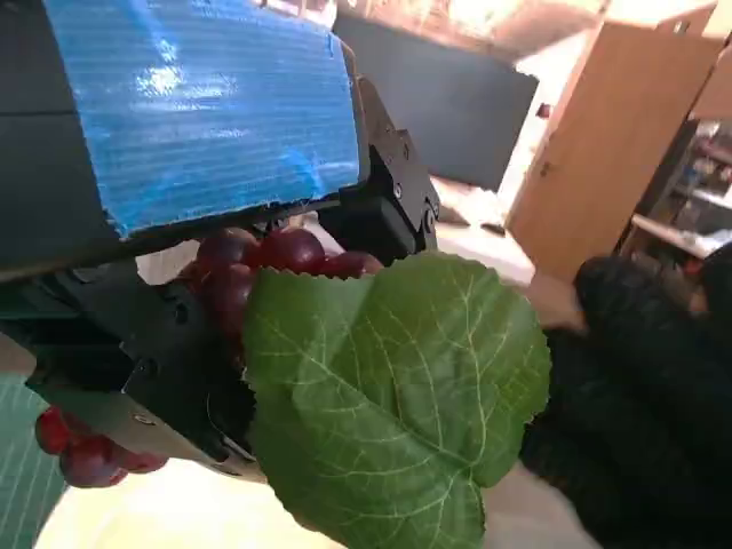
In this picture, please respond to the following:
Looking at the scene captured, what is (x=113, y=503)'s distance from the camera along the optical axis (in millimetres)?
319

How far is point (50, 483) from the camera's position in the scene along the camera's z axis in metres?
0.326

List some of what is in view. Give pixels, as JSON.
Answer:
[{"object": "grapes", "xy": [245, 271]}]

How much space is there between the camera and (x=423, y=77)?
1281mm

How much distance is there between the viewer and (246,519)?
344 millimetres

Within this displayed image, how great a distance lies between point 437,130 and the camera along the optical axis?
1347 mm

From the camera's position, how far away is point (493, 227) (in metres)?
1.522

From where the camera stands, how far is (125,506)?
0.320m

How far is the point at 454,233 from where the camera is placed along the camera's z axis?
4.329 ft
